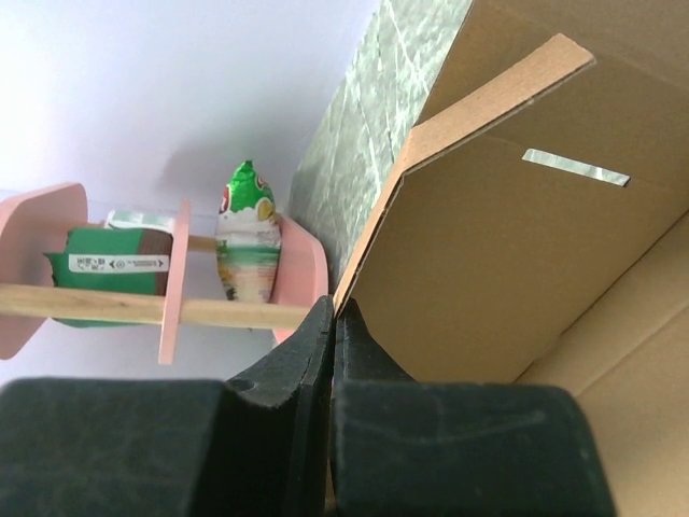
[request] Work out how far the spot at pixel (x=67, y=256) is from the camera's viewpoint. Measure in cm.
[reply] 46.0
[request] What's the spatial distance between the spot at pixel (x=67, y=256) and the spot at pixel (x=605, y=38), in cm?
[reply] 51.9
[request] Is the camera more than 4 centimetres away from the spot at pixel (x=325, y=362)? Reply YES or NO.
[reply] YES
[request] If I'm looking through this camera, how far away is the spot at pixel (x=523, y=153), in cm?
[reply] 13.8
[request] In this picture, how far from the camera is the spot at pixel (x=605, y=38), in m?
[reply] 0.115
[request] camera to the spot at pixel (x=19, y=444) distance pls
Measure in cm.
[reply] 3.1
